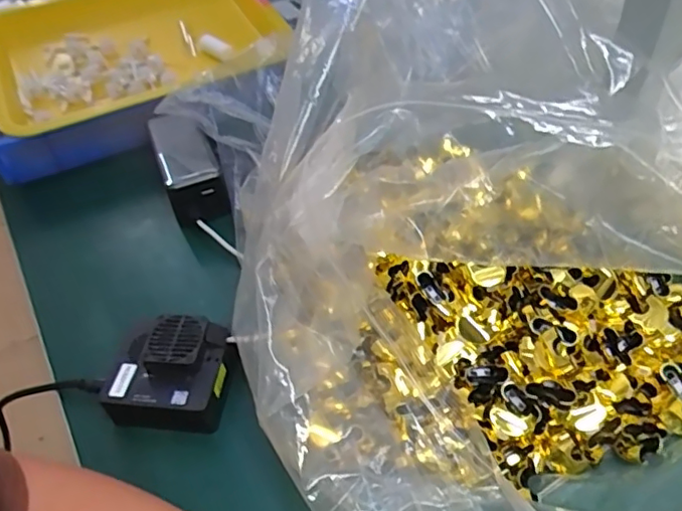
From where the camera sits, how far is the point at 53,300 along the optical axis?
51.4 cm

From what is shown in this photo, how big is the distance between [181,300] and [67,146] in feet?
0.781

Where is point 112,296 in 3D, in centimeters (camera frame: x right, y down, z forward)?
(-20.3, 3.6, 50.5)

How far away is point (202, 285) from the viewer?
19.46 inches

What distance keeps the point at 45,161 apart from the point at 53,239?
9.1cm

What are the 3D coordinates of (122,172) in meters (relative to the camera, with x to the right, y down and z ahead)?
(-0.235, -0.089, 0.610)

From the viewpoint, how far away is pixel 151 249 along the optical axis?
0.538 m

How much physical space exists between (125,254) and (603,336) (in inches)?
16.39

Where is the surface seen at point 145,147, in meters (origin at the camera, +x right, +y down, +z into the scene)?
(-0.211, -0.117, 0.613)

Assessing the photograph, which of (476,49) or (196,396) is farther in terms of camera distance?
(476,49)

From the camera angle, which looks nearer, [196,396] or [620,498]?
[620,498]

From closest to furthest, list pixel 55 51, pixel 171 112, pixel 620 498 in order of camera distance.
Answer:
pixel 620 498 → pixel 171 112 → pixel 55 51

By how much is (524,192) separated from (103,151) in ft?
1.434

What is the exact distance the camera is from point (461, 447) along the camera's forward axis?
354mm

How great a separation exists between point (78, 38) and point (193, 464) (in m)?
0.576

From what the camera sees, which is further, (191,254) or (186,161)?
(186,161)

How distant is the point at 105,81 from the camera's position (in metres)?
0.646

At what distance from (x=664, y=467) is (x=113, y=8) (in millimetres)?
795

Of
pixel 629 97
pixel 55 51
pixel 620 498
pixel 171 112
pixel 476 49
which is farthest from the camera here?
pixel 55 51

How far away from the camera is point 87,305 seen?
50.3 centimetres

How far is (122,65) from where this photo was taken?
0.656m

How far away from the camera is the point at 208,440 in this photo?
1.301ft

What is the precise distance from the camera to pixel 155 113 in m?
0.567
